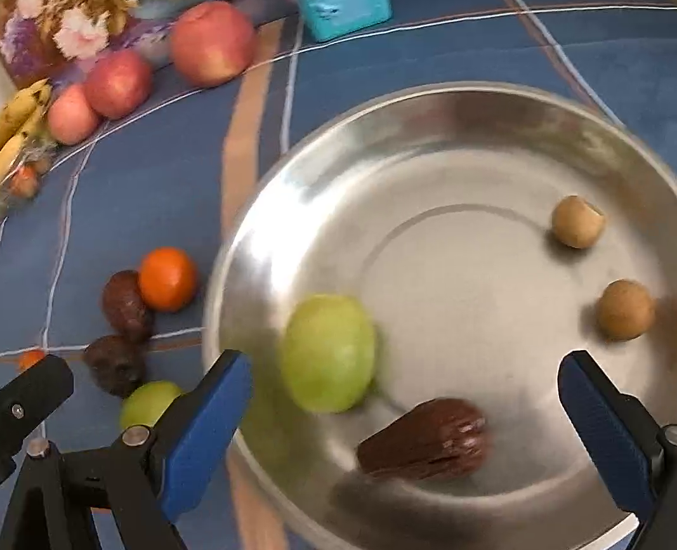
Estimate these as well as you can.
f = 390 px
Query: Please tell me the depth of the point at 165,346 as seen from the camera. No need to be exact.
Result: Maybe 21 cm.
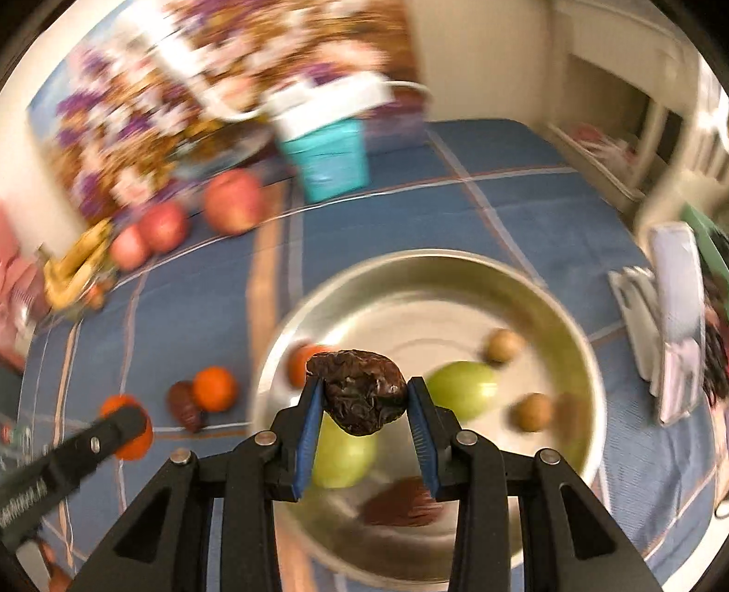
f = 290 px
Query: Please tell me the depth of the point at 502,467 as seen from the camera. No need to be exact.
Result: Maybe 6 cm.
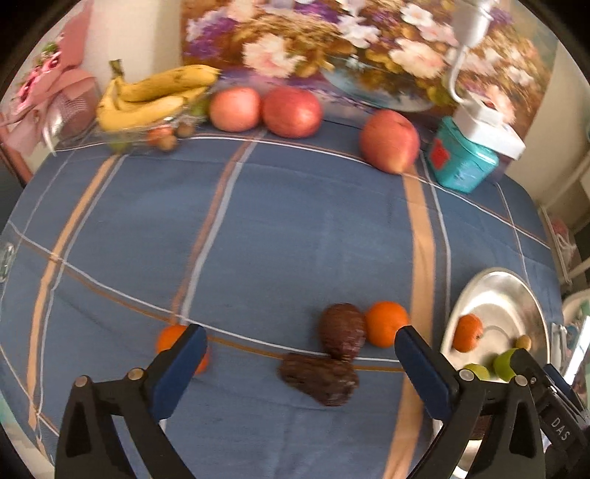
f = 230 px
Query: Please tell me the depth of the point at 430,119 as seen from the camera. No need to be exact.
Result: Maybe 25 cm.
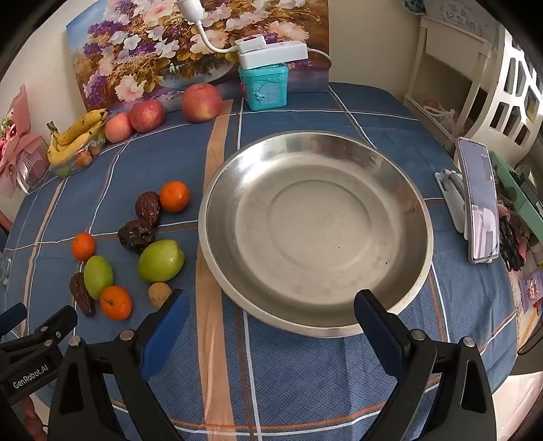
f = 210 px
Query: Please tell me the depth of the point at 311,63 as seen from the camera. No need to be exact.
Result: Maybe 31 cm.
